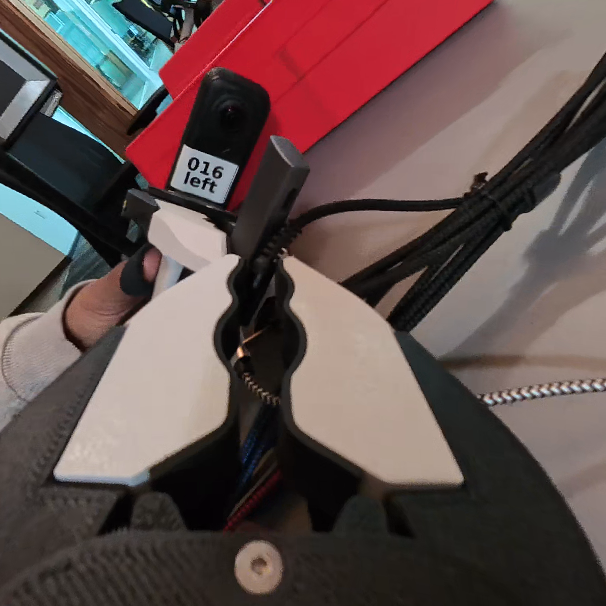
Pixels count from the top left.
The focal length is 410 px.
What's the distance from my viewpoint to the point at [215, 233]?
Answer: Around 160 mm.
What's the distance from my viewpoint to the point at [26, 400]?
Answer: Around 268 mm.
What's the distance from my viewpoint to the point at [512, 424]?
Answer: Around 146 mm.
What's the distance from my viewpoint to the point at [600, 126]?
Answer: Around 156 mm.
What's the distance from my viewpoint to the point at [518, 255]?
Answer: Around 177 mm.
